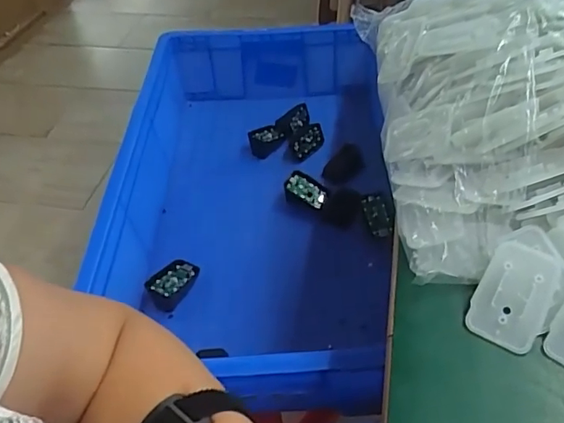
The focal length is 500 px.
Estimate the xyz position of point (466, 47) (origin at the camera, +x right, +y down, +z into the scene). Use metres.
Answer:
(0.157, -0.140, 0.409)

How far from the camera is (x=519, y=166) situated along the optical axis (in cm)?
36.0

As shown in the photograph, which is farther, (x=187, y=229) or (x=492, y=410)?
(x=187, y=229)

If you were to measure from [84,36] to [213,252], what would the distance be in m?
1.456

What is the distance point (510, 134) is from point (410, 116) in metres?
0.096

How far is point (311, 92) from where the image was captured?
91.7 cm

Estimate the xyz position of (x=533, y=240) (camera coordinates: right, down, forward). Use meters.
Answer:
(0.176, 0.020, 0.340)

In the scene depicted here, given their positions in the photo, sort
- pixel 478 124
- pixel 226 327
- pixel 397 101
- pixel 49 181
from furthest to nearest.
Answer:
pixel 49 181, pixel 226 327, pixel 397 101, pixel 478 124

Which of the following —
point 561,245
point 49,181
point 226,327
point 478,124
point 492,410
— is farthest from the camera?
point 49,181

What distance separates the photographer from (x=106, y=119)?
163.5 cm

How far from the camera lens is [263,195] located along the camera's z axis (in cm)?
75.7

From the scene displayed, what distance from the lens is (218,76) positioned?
2.919 ft

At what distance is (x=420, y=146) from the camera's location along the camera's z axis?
1.294 feet

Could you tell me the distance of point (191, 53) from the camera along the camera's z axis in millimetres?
848

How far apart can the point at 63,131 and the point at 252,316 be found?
1.180 m

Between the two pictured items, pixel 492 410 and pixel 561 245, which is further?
pixel 561 245

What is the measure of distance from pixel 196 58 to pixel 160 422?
70.7 cm

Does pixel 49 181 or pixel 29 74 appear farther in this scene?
pixel 29 74

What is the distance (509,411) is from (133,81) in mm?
1669

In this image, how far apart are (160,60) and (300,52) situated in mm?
244

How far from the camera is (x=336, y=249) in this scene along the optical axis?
686mm

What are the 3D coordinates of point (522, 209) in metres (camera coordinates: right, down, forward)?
(0.175, -0.002, 0.352)

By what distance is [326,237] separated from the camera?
2.308 ft
